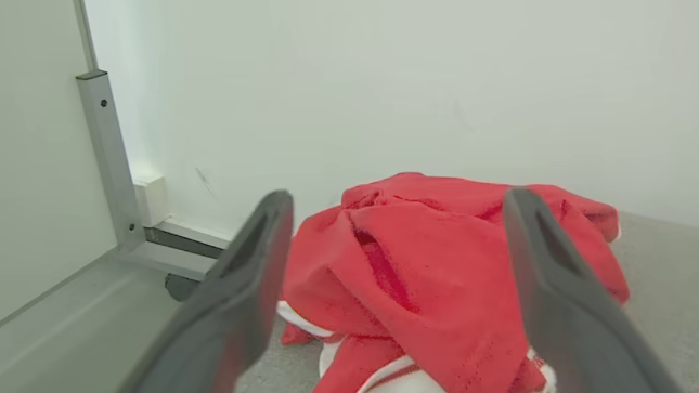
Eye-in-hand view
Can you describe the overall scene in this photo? A crumpled red cloth item with white parts lies on a grey surface in front of a plain white wall. Two dark gripper fingers reach in from the bottom of the view, and a metal frame with a pale panel and a dark wheel stands on the left.
Estimate the camera's range to the metal frame post at pixel (x=107, y=145). No need to be exact. Don't use digits. Eighty-five centimetres
Report the depth value at pixel (x=284, y=115). No need to be exact. Don't use digits. Eighty-one centimetres
How much more remote from the camera is pixel (x=86, y=262) than pixel (x=389, y=60)? No need to be exact. Don't use digits. Eighteen centimetres
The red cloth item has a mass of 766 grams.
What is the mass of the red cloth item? The red cloth item has a mass of 766 grams.
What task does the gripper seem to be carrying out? It seems to be reaching to pick up a crumpled piece of fabric.
